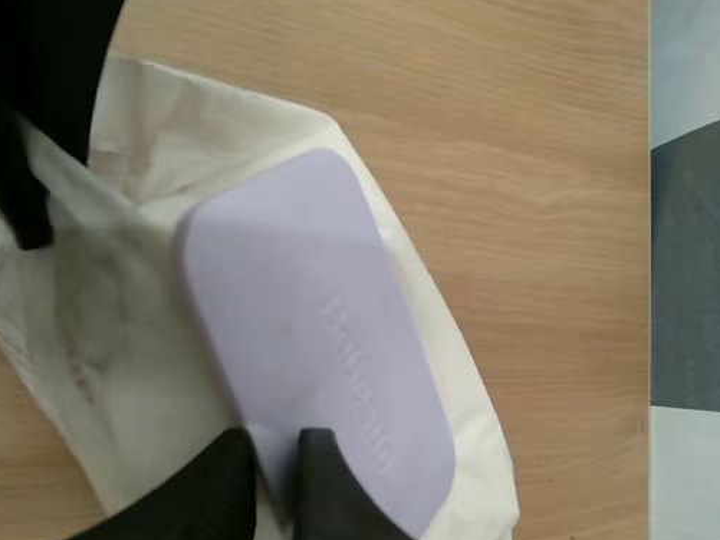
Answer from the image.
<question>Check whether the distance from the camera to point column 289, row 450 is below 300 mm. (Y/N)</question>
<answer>Y</answer>
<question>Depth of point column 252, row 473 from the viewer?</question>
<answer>104 mm</answer>
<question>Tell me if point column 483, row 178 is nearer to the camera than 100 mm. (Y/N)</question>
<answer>N</answer>
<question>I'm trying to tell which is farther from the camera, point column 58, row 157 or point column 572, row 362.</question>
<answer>Point column 572, row 362</answer>
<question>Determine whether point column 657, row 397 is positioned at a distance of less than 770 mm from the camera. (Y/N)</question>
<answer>Y</answer>
